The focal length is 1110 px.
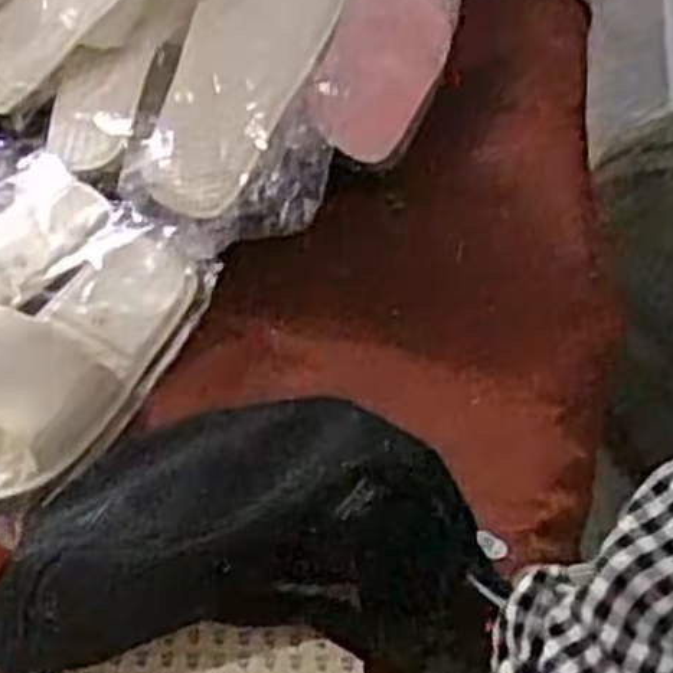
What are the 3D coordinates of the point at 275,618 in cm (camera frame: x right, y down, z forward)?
(-3.4, 15.6, 61.2)

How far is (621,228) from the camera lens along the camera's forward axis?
1495mm

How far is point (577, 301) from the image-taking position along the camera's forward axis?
39.46 inches

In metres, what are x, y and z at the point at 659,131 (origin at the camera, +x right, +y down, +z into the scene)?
(0.448, -0.289, 1.672)

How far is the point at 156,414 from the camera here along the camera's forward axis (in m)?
0.71

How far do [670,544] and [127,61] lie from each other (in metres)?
0.55

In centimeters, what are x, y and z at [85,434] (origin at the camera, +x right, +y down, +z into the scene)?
(-15.7, 6.1, 67.9)

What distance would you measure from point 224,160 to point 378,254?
16.0 cm

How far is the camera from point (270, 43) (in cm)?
78.7

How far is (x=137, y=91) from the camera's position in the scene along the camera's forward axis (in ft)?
2.69

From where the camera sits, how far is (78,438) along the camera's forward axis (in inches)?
26.65

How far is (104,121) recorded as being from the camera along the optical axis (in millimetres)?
807

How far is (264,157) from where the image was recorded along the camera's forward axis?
76.9 cm

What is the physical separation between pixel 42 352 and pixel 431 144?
1.246 feet

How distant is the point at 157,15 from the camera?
2.615 ft
